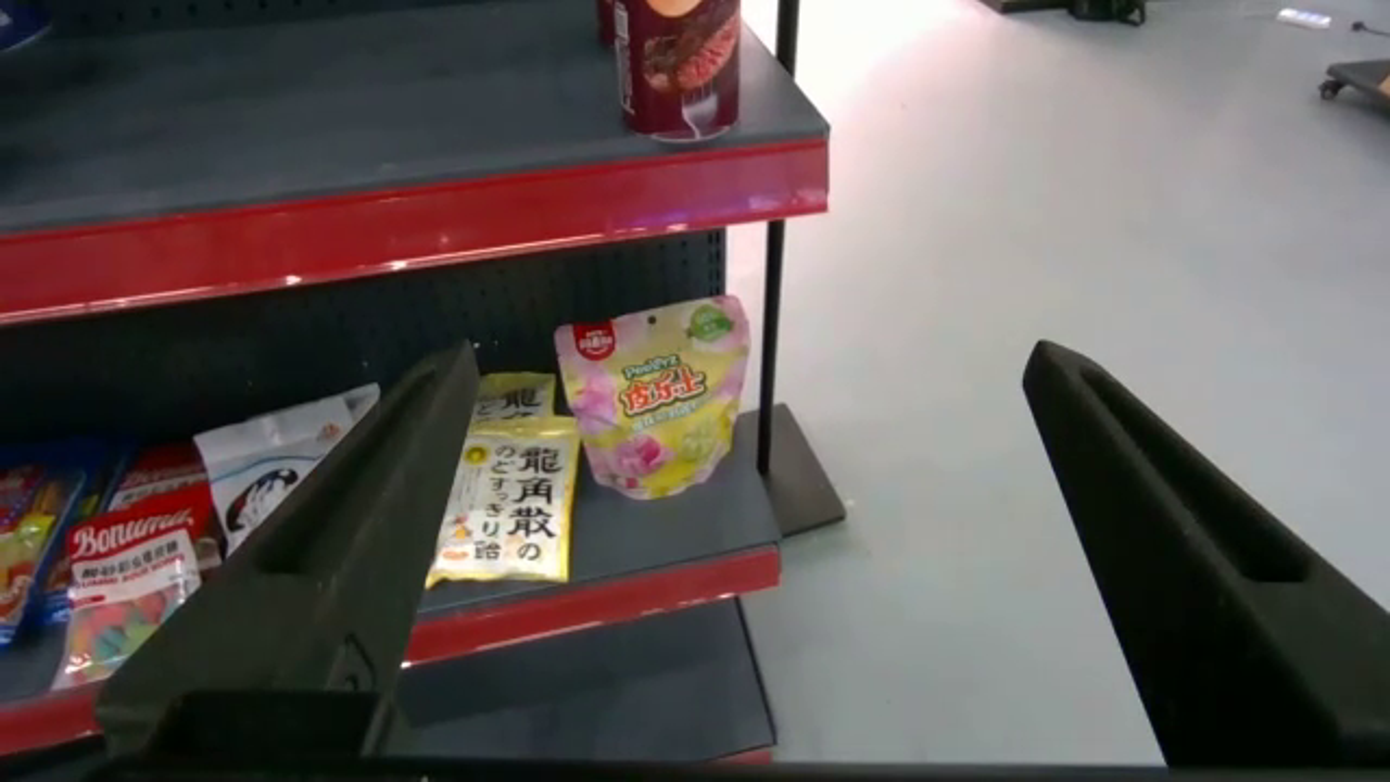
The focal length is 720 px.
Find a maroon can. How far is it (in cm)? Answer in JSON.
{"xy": [678, 35], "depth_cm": 33.6}
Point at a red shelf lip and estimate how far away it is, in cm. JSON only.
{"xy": [109, 268], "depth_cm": 33.8}
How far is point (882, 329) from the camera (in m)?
1.652
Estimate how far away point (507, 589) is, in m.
0.656
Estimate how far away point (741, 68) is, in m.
0.431
